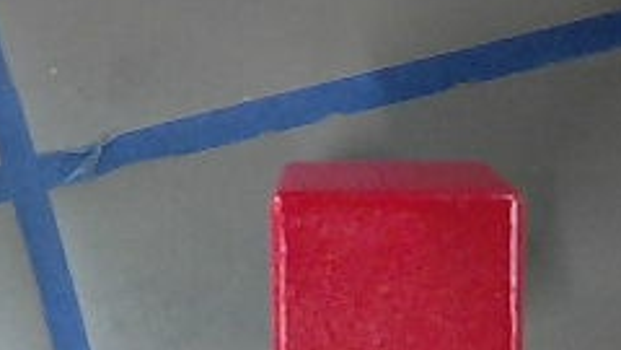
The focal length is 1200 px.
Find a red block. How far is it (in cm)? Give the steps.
Position in the image: (394, 257)
Endpoints: (275, 296), (518, 296)
Size in the image = 518 - 275 = 243 px
True size ≈ 4.9 cm
Depth = focal length · true size / size in the image = 1200 · 4.9 / 243 = 24.2 cm
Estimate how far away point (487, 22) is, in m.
0.325
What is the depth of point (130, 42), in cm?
32.4
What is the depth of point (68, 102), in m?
0.326
